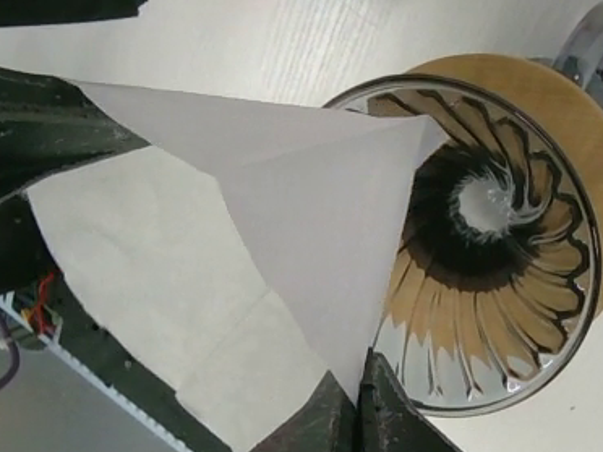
From this vantage point, how far off is pixel [336, 15]? Roughly is fine.
Roughly 36 cm
Work out how much farther pixel [47, 310] lies from the camera than pixel [545, 279] does. Roughly is fine.
Roughly 35 cm
How far is pixel [64, 321] from where the picture was taken? Roughly is fine.
Roughly 55 cm
Find the depth of pixel [581, 89]. Roughly is fine.
Roughly 22 cm
